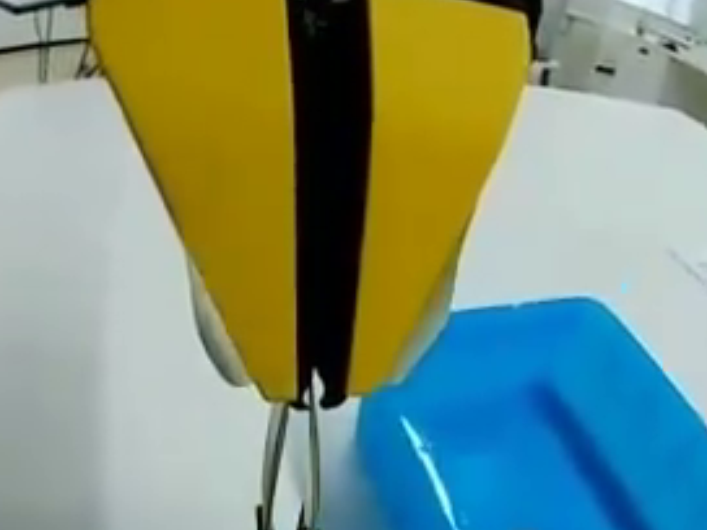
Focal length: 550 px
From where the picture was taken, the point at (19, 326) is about 0.237 m away.
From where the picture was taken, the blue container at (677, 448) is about 0.181 m away.
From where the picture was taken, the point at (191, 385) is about 0.227 m away.
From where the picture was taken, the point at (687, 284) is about 0.371 m away.
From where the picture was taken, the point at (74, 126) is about 0.457 m away.
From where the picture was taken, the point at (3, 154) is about 0.395 m away.
